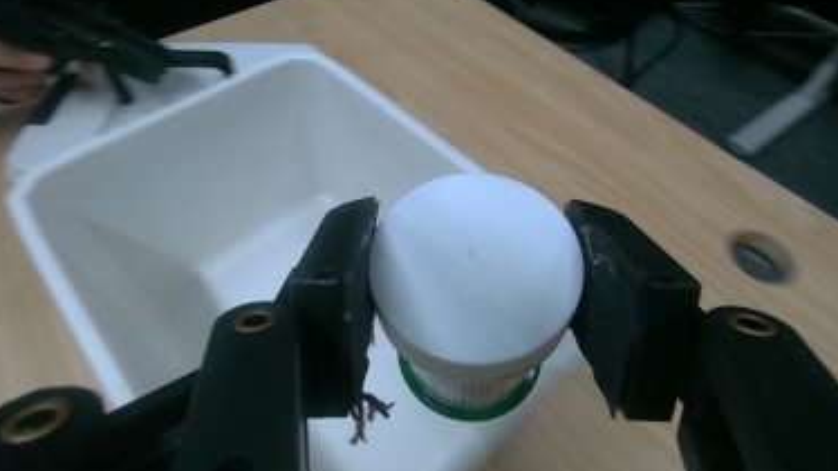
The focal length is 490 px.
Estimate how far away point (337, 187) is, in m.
0.38
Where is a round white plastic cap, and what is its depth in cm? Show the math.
Pixel: (478, 268)
Edges: (396, 204), (548, 356)
Size in the image = sqrt((548 - 396)^2 + (356 - 204)^2) = 215 px
True size ≈ 3.8 cm
Depth = focal length * true size / size in the image = 490 * 3.8 / 215 = 8.7 cm
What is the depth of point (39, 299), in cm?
33.2
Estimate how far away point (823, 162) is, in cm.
136.0
